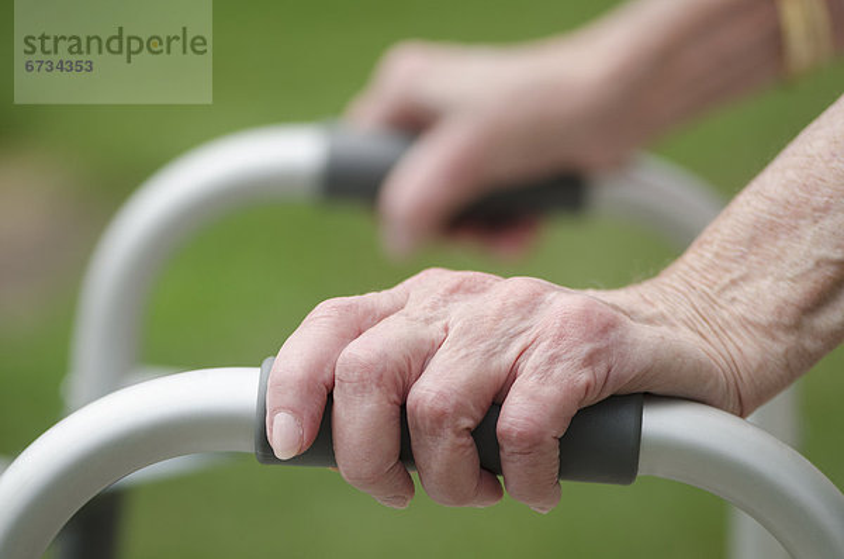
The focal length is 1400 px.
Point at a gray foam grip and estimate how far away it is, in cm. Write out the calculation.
Pixel: (578, 448)
Endpoints: (255, 434), (637, 442)
Span in the image = √((637 − 255)² + (442 − 434)²) = 382 px
Actual span ≈ 12.0 cm
Distance from the camera = focal length × actual span / span in the image = 1400 × 12.0 / 382 = 44.0 cm
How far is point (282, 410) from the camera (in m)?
0.432
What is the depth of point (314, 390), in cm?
43.4
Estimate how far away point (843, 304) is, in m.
0.480
